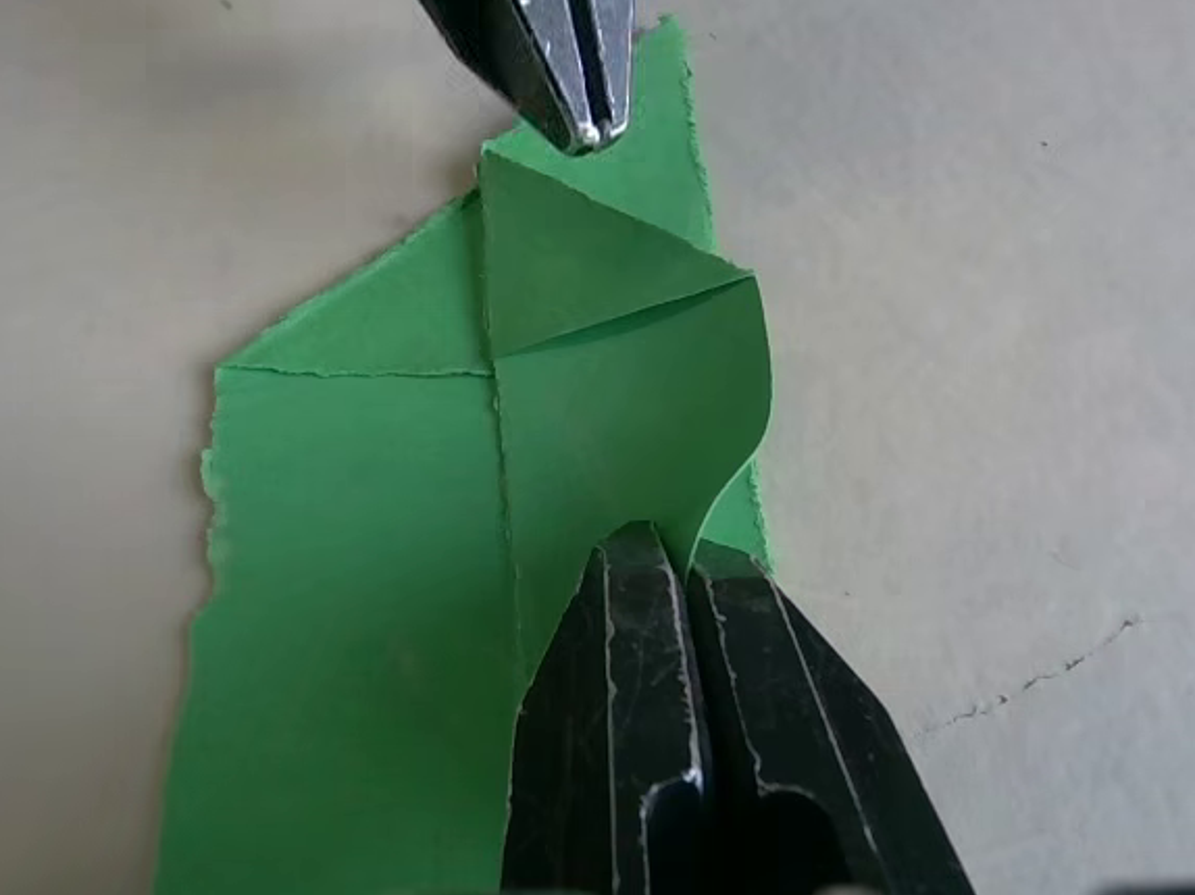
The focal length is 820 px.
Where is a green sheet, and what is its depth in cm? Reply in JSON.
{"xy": [540, 377], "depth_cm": 11.7}
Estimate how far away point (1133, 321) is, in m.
0.127
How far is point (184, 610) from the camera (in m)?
0.099
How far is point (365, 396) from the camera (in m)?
0.114
